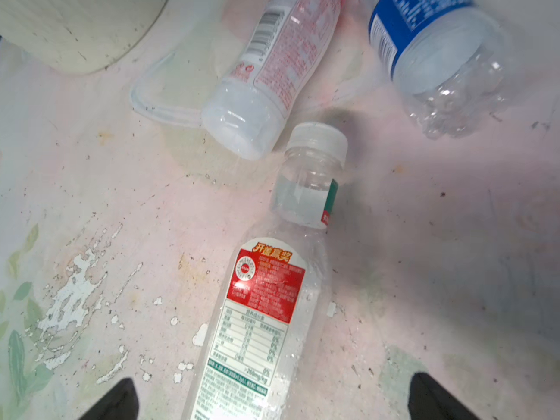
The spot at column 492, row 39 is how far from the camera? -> roughly 16.0 cm
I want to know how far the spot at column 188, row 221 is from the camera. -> roughly 25.7 cm
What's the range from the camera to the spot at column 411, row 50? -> roughly 17.6 cm
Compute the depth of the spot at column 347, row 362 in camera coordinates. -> roughly 19.1 cm
